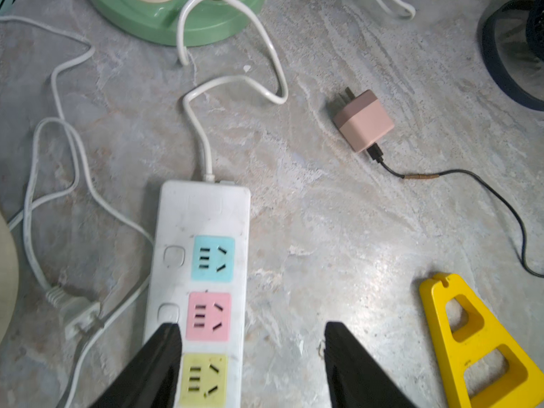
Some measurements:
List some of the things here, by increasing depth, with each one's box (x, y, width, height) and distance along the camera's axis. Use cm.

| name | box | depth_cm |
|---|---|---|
| white electric plug | [46, 286, 55, 54] | 19.2 |
| white power strip | [145, 181, 106, 227] | 19.3 |
| pink charger | [333, 90, 61, 63] | 23.8 |

